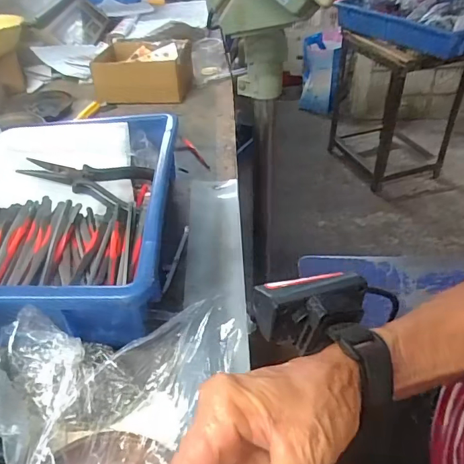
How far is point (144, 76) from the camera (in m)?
0.70
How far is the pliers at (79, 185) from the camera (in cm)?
47.9
